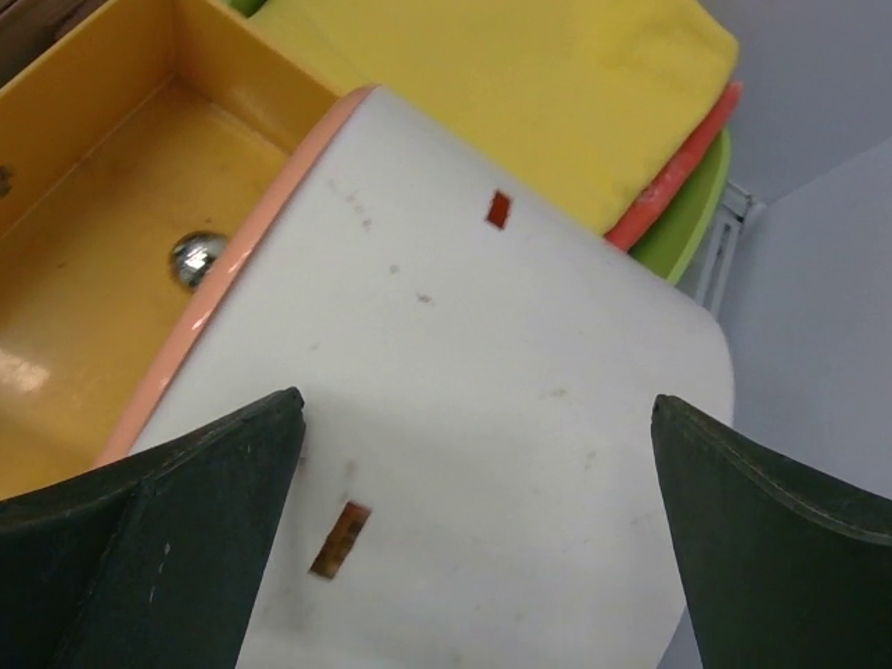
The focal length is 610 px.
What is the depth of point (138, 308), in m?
0.28
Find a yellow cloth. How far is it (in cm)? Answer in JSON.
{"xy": [520, 70], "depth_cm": 41.8}
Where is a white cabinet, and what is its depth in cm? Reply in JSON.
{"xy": [492, 322], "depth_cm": 18.1}
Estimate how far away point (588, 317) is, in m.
0.20
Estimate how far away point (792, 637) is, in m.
0.08
